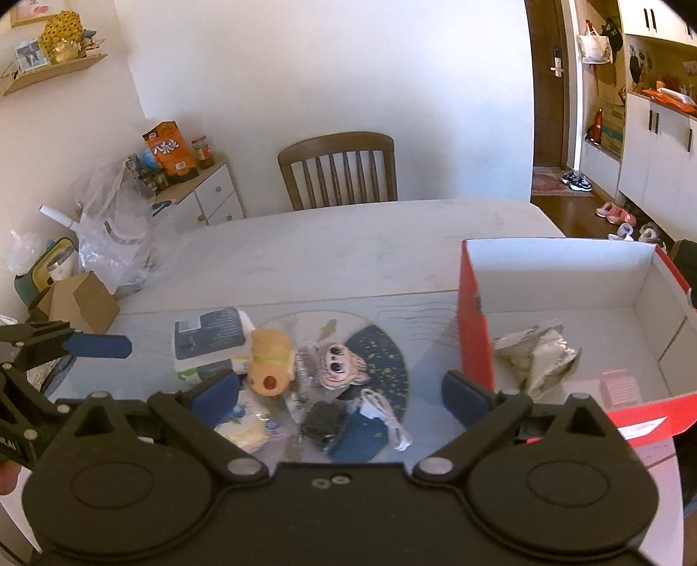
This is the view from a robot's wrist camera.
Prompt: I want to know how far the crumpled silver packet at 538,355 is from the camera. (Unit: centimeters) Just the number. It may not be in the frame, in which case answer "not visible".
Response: 27.3

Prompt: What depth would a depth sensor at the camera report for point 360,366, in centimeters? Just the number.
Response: 34.4

